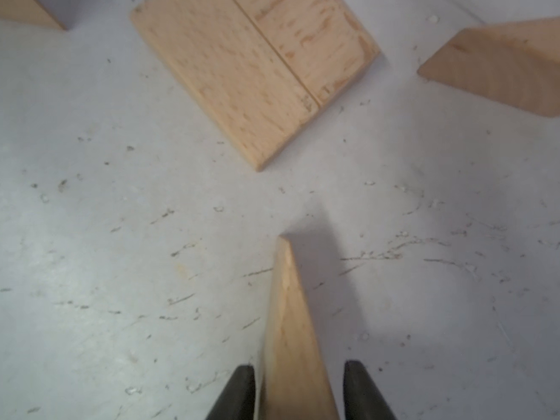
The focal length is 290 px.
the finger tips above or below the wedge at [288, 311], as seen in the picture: below
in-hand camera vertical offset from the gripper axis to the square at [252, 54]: 9.0 cm up
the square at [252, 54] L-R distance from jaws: 1.6 cm to the left
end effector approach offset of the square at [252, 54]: 4.6 cm
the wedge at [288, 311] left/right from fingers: 0.3 cm to the left
